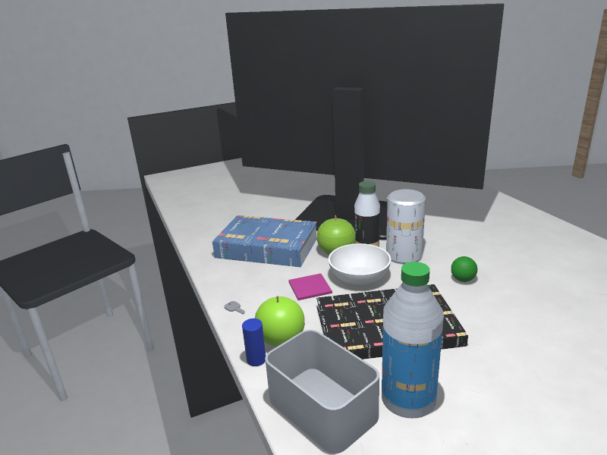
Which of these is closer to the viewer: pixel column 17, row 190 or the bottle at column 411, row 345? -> The bottle at column 411, row 345.
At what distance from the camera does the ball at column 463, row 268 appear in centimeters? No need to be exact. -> 82 cm.
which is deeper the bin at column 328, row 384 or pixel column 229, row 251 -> Pixel column 229, row 251.
